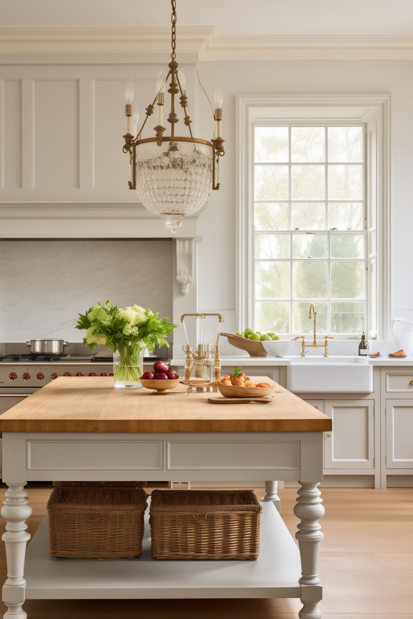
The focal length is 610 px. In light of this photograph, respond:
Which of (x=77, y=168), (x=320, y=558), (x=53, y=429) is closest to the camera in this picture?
(x=53, y=429)

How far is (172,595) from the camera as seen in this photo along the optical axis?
2.35 meters

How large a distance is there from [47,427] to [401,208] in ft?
12.3

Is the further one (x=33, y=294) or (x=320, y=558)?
(x=33, y=294)

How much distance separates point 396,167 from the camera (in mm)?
5026

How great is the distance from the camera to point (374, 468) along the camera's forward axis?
4.40 meters

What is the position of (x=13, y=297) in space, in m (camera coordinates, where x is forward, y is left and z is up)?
(5.01, 1.59, 0.10)

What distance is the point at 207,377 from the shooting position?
10.3 feet

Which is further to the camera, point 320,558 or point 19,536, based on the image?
point 320,558

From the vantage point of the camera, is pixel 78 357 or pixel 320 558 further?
pixel 78 357

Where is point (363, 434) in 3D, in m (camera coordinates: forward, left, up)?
(4.40, -1.14, -0.91)

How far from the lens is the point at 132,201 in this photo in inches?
182

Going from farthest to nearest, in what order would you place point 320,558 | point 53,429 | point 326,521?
1. point 326,521
2. point 320,558
3. point 53,429

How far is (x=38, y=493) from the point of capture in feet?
13.8

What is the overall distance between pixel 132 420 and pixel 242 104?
3471mm

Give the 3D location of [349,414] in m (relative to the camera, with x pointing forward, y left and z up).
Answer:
(4.40, -1.03, -0.76)

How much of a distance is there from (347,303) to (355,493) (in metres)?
1.64

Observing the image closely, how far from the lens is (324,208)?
207 inches

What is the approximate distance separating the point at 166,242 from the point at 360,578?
3.05 m

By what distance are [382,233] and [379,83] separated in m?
1.22

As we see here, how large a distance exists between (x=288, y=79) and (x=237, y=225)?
127 cm

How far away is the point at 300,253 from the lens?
5.24 m

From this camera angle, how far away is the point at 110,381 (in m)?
3.66
